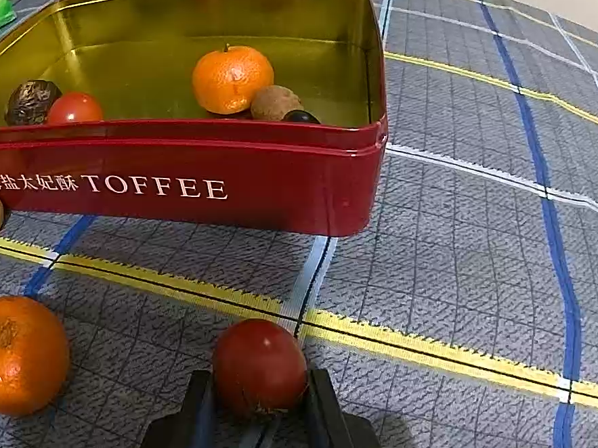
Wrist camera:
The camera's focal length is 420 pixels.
In this image, is the dark red fruit narrower than 5cm? yes
What's the distance from my viewpoint to the blemished orange? 10.8cm
How far away does the dark red fruit sit from the point where this was shot? 11.0cm
